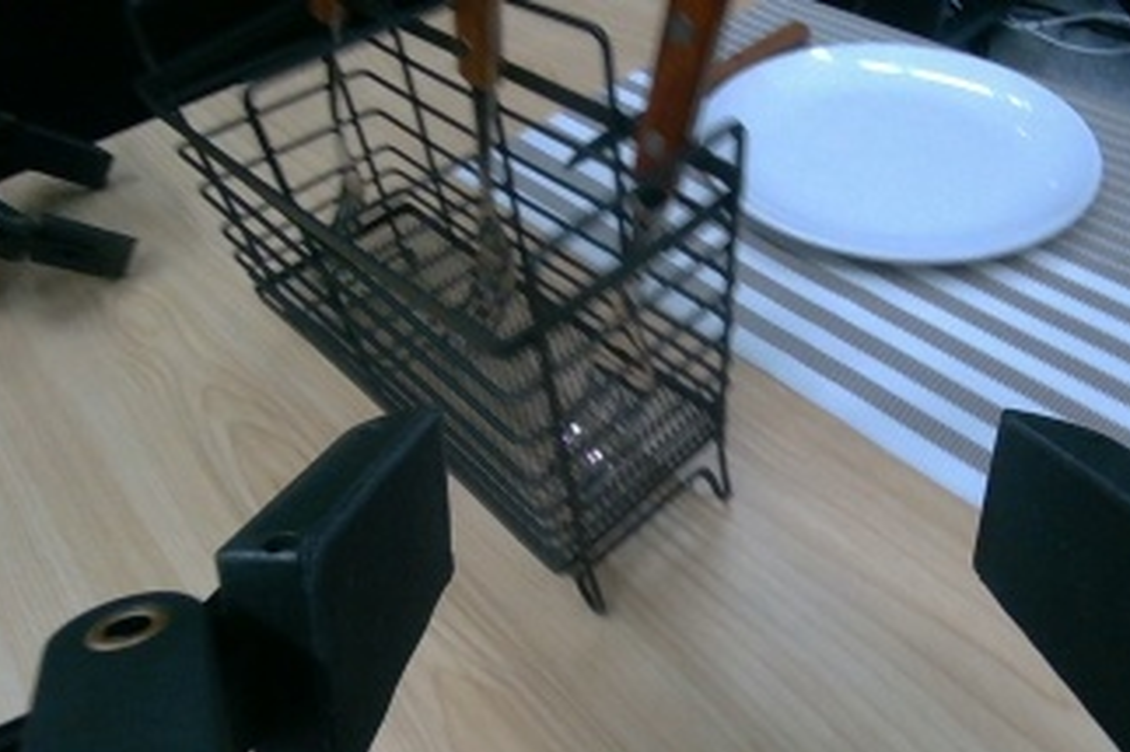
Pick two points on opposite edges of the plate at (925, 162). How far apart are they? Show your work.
Real size ≈ 17.5 cm
Edge pixels: (746, 152), (1096, 152)
Size in the image = 1096 - 746 = 350 px
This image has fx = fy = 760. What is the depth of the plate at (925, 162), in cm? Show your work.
Depth = focal length · real size / size in the image = 760 · 17.5 / 350 = 38.0 cm
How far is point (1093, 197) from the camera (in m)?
0.383
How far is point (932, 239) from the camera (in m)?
0.361
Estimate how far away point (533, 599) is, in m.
0.261
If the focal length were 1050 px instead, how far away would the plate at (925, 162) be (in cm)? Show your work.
Depth = focal length · real size / size in the image = 1050 · 17.5 / 350 = 52.5 cm
